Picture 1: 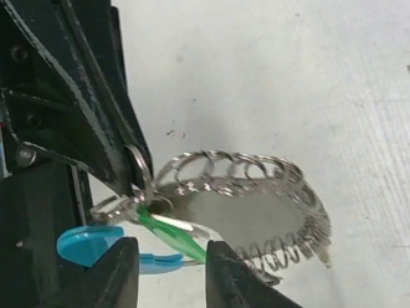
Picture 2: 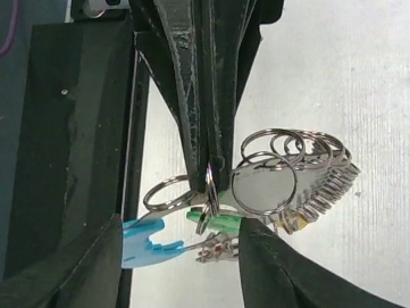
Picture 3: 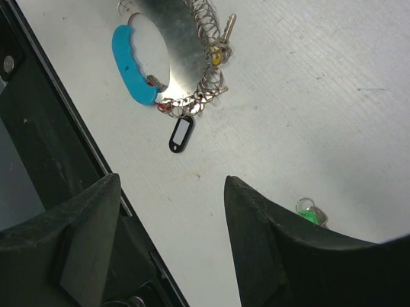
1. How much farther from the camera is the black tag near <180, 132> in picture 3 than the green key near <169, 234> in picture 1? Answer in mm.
183 millimeters
